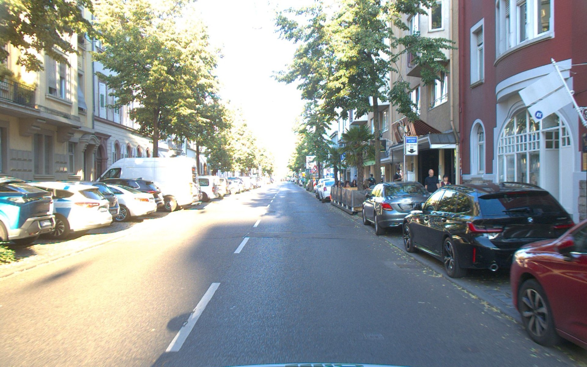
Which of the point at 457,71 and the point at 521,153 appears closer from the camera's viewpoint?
the point at 521,153

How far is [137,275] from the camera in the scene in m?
8.28

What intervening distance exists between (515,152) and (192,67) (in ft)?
49.3

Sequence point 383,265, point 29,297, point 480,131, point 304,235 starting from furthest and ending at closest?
point 480,131 > point 304,235 > point 383,265 > point 29,297

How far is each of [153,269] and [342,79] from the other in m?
11.5

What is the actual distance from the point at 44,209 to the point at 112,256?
2950mm

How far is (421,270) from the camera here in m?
8.98

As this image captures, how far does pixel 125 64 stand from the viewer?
27050 millimetres

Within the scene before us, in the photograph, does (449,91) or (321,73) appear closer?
(321,73)

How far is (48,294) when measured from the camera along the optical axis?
7.04 m

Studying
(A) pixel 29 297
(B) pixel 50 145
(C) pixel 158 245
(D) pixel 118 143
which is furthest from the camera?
(D) pixel 118 143

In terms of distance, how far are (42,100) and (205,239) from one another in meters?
14.3

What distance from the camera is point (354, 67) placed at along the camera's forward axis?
59.1 ft

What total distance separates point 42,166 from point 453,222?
2278 centimetres

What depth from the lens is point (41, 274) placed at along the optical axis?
8787 millimetres

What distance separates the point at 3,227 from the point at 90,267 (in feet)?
9.13

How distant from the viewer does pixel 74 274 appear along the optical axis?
870 cm

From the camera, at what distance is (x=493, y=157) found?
18255mm

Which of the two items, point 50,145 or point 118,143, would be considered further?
point 118,143

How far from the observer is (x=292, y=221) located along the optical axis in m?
18.6

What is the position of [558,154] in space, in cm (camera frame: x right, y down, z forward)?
(771, -72, 1462)

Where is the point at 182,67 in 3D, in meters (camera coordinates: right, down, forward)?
(-5.72, -5.31, 24.32)

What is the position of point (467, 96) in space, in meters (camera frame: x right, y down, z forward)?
(7.12, -3.36, 20.72)
